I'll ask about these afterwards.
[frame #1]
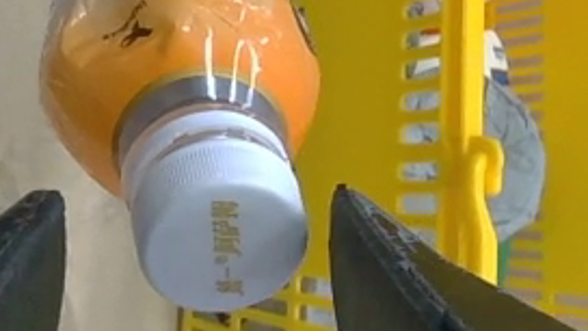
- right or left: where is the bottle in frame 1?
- Left.
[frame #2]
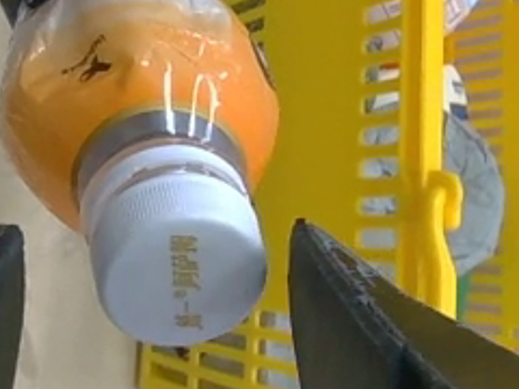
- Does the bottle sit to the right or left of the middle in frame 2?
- Left.
